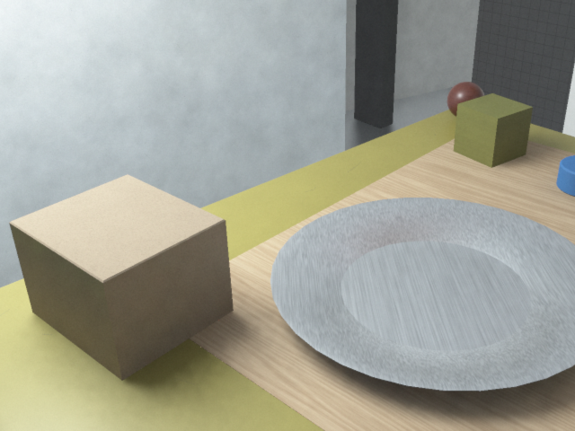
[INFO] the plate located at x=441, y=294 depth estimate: 18in.
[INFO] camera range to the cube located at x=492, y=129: 24in.
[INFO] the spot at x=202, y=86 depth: 31in.
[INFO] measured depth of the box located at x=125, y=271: 15in.
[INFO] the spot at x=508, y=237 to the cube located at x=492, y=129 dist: 6in.
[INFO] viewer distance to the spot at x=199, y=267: 17in.
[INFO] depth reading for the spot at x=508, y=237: 20in.
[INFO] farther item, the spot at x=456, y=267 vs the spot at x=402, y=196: The spot at x=402, y=196.
